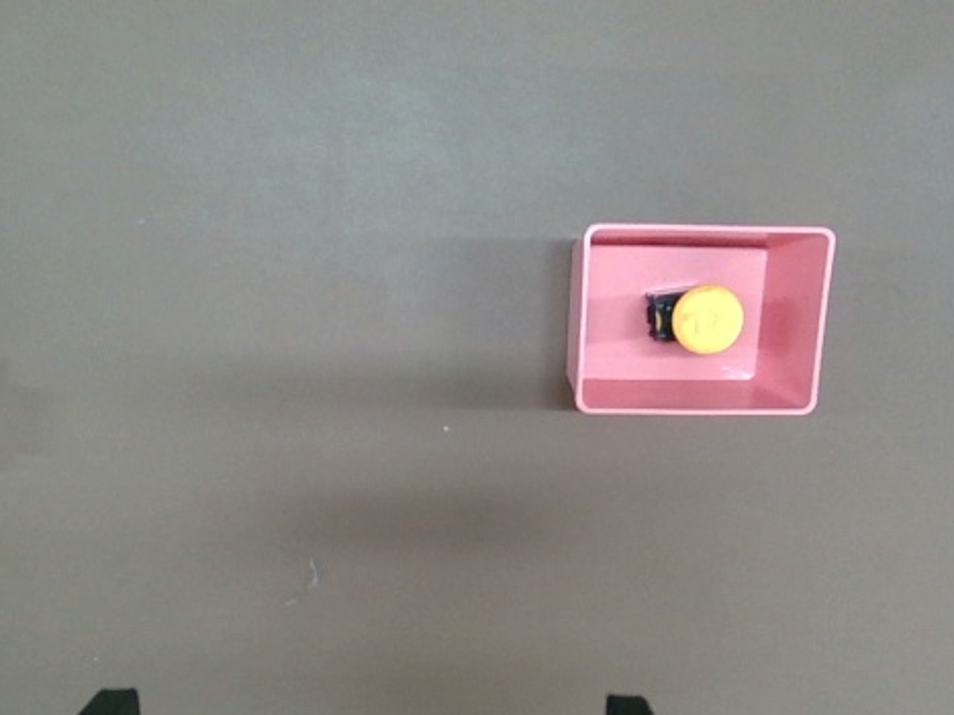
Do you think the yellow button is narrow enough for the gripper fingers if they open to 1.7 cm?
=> No.
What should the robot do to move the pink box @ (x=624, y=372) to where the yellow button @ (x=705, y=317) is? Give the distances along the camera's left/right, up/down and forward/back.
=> Right: 2 cm, up: 2 cm, back: 9 cm.
